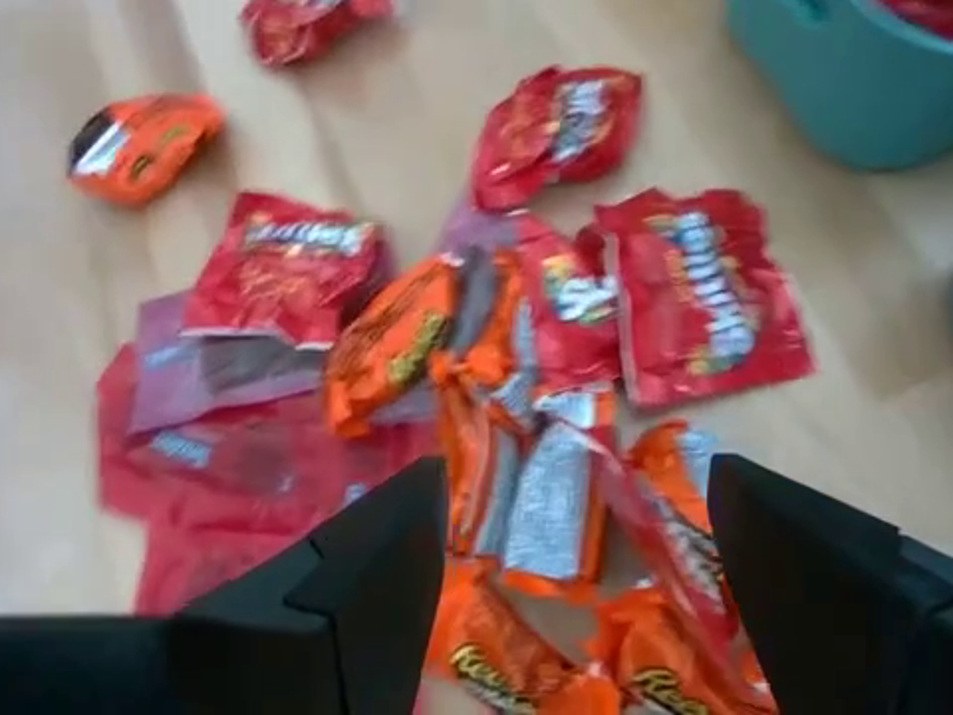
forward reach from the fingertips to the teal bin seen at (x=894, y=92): 12.5cm
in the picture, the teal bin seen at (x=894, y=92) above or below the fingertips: above
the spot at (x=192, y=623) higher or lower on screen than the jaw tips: lower
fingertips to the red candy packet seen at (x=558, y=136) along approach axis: 18.0cm
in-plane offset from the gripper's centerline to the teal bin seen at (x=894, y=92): 10.9cm right and 6.4cm up
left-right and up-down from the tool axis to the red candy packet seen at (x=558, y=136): 0.5cm right and 4.9cm up
